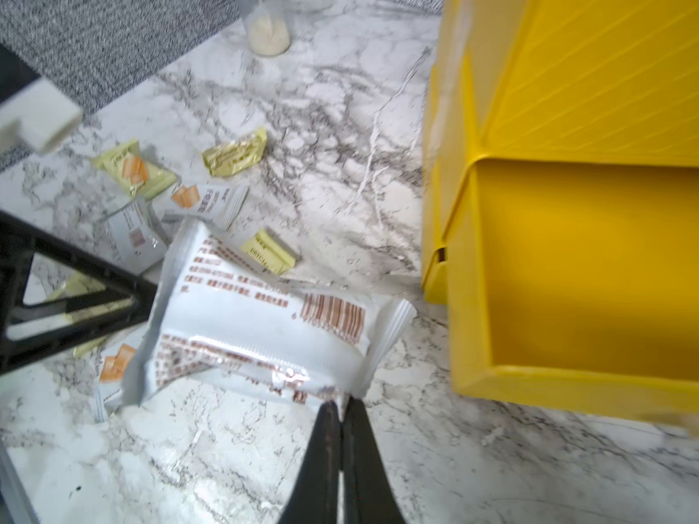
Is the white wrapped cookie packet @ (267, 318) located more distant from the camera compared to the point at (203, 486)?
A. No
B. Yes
A.
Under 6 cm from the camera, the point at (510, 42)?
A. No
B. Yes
A.
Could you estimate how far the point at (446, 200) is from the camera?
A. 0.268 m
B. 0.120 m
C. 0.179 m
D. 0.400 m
C.
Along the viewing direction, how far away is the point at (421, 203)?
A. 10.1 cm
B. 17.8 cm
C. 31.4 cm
C.
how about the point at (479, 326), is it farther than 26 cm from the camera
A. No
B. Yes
A.
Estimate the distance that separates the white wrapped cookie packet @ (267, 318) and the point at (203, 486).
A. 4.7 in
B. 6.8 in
B.
